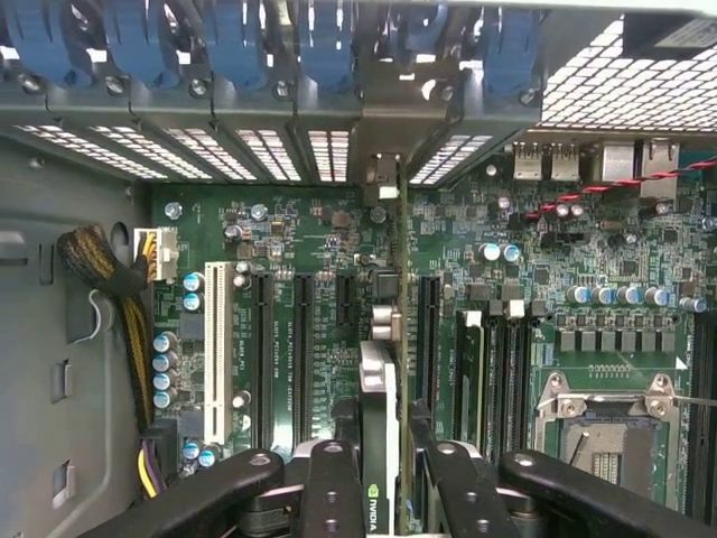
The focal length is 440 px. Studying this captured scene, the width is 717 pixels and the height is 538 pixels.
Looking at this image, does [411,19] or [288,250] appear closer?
[411,19]

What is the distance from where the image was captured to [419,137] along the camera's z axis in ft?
0.435

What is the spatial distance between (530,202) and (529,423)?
0.112m

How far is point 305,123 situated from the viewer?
0.382ft

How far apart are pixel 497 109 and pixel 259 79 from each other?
0.194ft

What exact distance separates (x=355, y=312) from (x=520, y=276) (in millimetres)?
85

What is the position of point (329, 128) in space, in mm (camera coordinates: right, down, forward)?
(-7, -40, 121)

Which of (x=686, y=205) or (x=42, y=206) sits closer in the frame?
(x=42, y=206)

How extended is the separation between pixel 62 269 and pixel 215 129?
86 mm

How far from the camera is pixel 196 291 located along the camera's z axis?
0.213 meters

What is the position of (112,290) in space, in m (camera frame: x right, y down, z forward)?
(-0.087, 0.006, 0.156)

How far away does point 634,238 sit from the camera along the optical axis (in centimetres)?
21.3

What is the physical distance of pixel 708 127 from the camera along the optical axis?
18.0 cm

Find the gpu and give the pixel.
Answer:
[379,393]

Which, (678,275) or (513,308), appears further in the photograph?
(678,275)

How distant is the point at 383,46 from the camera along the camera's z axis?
10.6 centimetres

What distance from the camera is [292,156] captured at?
0.154m

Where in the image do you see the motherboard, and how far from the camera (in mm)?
[538,280], 222 mm

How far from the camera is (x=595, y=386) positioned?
224 millimetres
